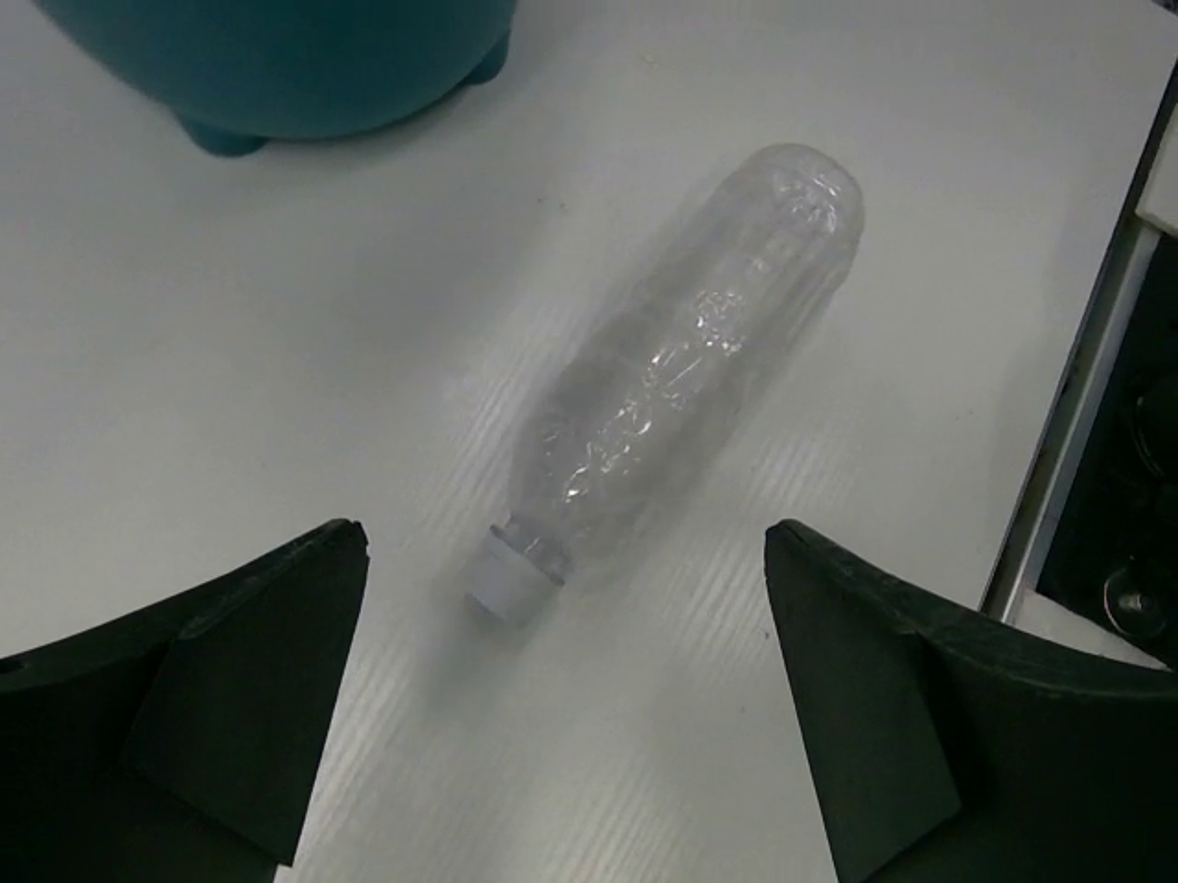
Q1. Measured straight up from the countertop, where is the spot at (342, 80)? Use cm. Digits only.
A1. 5.3

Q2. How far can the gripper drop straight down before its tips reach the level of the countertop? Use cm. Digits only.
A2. 13.5

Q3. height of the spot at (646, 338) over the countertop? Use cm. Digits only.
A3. 5.4

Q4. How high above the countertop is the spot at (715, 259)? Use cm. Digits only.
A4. 5.5

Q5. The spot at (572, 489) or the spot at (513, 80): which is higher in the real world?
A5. spot at (572, 489)

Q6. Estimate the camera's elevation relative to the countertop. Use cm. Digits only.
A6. 28.4

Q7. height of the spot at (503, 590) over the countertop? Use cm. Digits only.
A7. 4.2

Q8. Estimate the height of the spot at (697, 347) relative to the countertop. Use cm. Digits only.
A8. 5.9

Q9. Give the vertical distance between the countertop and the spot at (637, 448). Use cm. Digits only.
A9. 5.6

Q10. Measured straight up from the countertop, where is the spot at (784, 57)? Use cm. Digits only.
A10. 0.0

